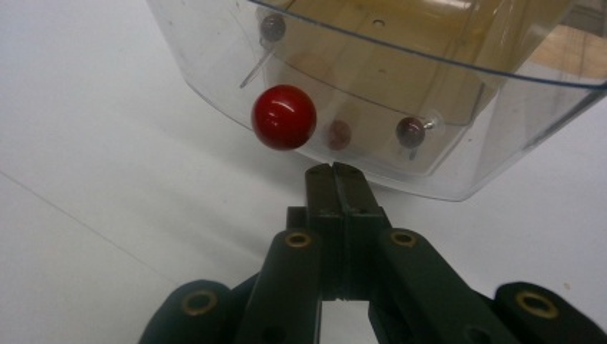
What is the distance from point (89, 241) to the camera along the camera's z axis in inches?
8.12

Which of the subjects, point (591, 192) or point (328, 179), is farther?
point (591, 192)

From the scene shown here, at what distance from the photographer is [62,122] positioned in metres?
0.25

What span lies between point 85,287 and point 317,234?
0.19 metres

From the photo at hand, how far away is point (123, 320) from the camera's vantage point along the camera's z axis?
0.608 ft

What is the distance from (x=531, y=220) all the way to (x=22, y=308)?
0.33 meters

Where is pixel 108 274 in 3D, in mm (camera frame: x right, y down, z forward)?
(-124, 66, 197)

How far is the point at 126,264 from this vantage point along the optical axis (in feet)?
0.66

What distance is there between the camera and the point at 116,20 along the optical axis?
0.30m

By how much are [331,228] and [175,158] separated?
18.6 centimetres

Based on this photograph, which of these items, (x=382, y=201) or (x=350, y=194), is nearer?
(x=350, y=194)

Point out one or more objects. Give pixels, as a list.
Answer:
- red ball knob (284, 116)
- clear curved door (400, 92)

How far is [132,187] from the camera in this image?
0.22 metres

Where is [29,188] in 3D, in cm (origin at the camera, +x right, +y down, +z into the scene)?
(-19.8, 1.2, 22.3)

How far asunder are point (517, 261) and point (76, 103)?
13.89 inches

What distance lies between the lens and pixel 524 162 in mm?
236

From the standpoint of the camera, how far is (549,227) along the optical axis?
21.3 centimetres

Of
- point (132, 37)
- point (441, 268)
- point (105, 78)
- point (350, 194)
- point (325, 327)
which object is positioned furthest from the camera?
point (132, 37)
